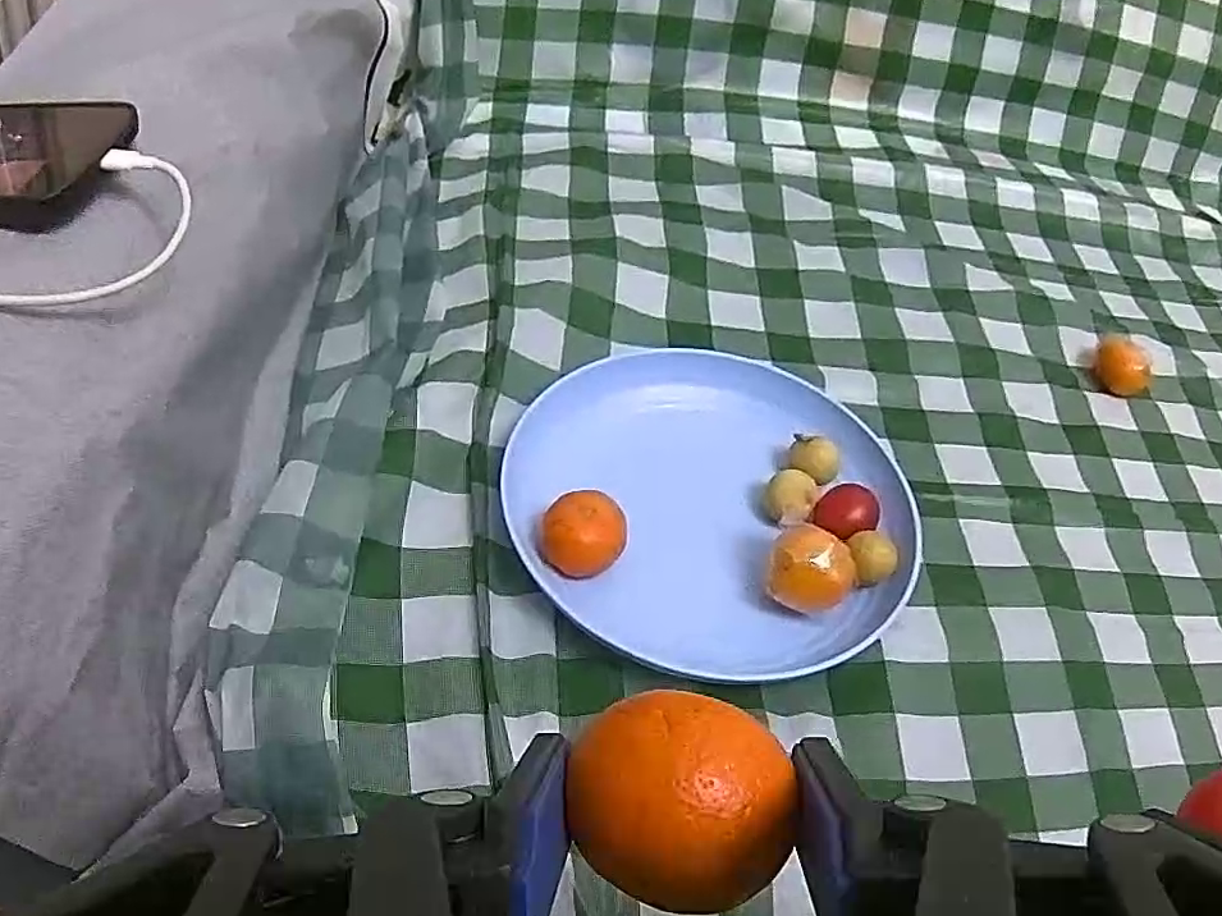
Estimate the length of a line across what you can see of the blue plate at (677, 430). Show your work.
True size ≈ 19.6 cm
Edge pixels: (521, 414), (898, 617)
Size in pixels = √((898 − 521)² + (617 − 414)²) = 428 px
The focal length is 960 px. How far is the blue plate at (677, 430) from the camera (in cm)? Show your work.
Depth = focal length × true size / size in pixels = 960 × 19.6 / 428 = 44.0 cm
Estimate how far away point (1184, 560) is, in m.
0.49
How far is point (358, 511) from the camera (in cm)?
39.0
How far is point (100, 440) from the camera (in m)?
0.28
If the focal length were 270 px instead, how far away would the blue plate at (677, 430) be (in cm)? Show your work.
Depth = focal length × true size / size in pixels = 270 × 19.6 / 428 = 12.4 cm
